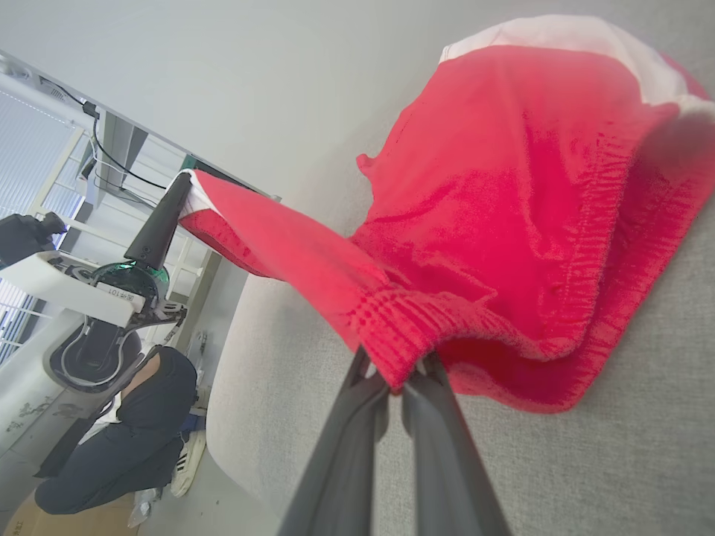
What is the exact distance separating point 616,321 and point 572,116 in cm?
10.3

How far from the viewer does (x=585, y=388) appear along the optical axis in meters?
0.138

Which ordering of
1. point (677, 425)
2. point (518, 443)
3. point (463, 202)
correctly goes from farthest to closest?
point (463, 202)
point (518, 443)
point (677, 425)

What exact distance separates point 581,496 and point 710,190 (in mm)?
129

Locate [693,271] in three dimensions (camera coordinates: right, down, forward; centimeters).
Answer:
(12.4, 0.1, 12.2)

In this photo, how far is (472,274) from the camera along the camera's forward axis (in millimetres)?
190

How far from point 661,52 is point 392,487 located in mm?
275

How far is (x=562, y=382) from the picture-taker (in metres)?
0.140

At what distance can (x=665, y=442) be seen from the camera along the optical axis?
0.115 metres

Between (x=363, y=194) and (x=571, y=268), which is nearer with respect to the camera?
(x=571, y=268)

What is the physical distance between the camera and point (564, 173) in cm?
16.7

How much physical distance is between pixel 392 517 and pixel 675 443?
5.91 inches

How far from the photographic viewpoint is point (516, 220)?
0.587 ft

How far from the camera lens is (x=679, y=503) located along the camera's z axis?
0.353 feet

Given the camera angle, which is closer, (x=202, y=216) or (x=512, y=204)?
(x=512, y=204)

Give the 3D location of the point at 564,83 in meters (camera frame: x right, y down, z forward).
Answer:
(0.108, -0.098, 0.181)

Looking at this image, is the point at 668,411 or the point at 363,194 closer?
the point at 668,411

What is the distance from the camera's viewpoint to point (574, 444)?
5.48 inches

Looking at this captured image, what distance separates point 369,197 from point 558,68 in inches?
8.18

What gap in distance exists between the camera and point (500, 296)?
169mm

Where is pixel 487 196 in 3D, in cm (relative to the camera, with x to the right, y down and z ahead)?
(7.3, -4.0, 20.1)

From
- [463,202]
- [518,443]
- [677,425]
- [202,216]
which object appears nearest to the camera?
[677,425]

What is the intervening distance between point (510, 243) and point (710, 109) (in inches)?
3.69
